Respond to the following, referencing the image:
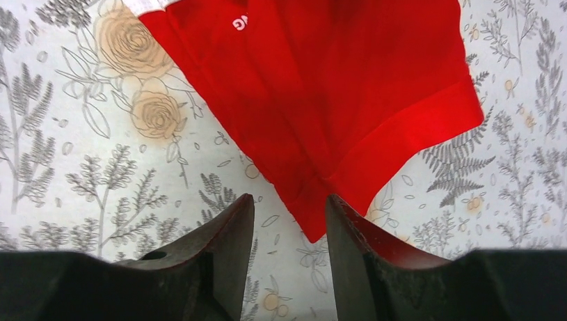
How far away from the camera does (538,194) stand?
276 millimetres

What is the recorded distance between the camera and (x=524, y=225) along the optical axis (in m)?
0.272

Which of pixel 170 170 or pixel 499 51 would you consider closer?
pixel 170 170

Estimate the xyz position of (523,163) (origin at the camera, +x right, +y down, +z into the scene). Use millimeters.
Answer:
(219, 3, 267)

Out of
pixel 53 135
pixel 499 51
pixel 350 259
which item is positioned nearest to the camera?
pixel 350 259

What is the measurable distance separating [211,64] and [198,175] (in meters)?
0.066

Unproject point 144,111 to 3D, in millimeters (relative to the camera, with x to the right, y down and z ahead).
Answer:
(-79, -28, 172)

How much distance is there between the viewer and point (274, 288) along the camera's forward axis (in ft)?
0.660

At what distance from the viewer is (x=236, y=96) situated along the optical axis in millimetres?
177

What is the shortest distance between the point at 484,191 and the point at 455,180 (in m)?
0.036

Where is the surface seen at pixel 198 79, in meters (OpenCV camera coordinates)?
(-0.048, -0.046, 0.173)

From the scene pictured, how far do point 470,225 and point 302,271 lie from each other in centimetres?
15.5

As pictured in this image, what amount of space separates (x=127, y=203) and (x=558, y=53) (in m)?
0.381

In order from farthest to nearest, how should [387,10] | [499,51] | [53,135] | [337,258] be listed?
[499,51], [387,10], [53,135], [337,258]

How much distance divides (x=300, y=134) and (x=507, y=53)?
20.6cm

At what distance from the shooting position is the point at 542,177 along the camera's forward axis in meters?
0.276

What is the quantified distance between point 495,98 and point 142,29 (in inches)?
10.81

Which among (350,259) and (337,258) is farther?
(337,258)

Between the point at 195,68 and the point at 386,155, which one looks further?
the point at 386,155

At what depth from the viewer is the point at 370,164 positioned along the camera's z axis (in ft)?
0.695

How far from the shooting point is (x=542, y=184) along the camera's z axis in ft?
0.907

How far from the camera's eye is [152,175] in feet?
0.575

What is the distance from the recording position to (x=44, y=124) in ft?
0.519
